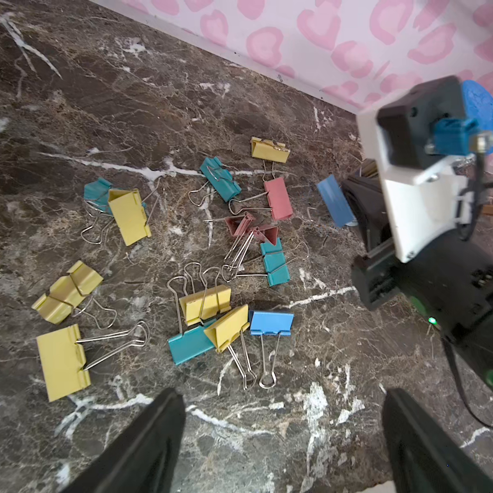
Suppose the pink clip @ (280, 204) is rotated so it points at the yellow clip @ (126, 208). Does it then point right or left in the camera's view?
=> left
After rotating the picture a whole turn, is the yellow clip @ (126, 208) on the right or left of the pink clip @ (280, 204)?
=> left
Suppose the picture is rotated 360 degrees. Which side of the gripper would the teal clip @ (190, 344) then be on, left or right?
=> left
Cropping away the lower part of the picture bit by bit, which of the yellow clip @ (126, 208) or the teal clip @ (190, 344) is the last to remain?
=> the yellow clip
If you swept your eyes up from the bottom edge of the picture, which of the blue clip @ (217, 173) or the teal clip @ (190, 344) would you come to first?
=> the teal clip
